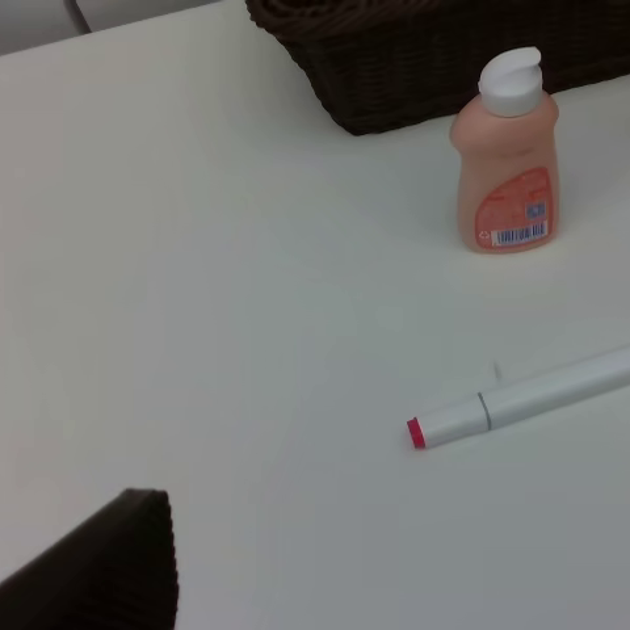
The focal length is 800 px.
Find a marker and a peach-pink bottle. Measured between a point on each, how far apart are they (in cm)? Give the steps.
Marker: at (491, 410), depth ≈ 37.9 cm
Peach-pink bottle: at (502, 131), depth ≈ 37.6 cm
Difference in the image plane ≈ 13.1 cm
Depth difference = 37.9 - 37.6 = 0.3 cm
Straight-line distance = √(difference in the image plane² + depth difference²) = √(13.1² + 0.3²) = 13.1 cm
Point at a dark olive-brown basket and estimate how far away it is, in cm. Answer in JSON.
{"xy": [389, 64], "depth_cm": 46.1}
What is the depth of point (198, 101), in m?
0.545
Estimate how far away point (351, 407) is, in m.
0.400
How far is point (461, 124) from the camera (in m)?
0.385
